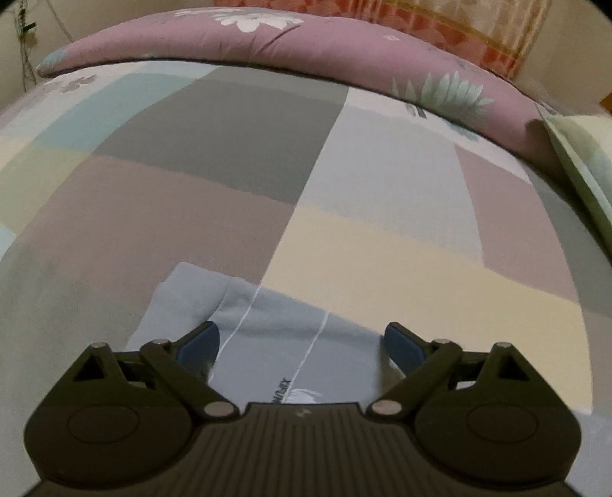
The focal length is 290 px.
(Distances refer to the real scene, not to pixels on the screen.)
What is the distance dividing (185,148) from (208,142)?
0.080 ft

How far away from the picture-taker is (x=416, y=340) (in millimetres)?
117

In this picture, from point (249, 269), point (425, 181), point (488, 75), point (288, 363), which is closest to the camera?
point (288, 363)

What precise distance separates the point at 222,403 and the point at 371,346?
113 mm

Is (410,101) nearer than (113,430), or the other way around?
(113,430)

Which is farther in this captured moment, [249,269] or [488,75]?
[488,75]

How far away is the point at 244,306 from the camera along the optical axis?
163mm

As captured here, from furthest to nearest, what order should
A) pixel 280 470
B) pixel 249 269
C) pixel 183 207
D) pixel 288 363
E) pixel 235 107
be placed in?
pixel 235 107 > pixel 183 207 > pixel 249 269 > pixel 288 363 > pixel 280 470

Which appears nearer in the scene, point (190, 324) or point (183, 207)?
point (190, 324)

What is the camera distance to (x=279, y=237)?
0.198 meters

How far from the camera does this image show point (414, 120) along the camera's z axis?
0.366 m

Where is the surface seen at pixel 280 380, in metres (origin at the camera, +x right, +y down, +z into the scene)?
(-0.012, 0.064, 0.140)

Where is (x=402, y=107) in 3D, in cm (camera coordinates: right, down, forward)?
(15.8, -23.9, 39.0)

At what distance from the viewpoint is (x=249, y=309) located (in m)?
0.162

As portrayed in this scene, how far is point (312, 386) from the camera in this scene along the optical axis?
0.140m

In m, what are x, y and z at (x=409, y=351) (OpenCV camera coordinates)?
(0.048, 0.043, 0.119)

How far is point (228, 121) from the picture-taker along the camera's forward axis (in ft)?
0.949

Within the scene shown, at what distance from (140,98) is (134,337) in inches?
14.43

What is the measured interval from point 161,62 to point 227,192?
0.483 meters

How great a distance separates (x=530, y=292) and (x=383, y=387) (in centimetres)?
18.0

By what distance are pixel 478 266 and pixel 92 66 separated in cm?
85.4

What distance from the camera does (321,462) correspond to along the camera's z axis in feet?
0.140

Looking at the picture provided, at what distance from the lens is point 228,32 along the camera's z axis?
0.385m
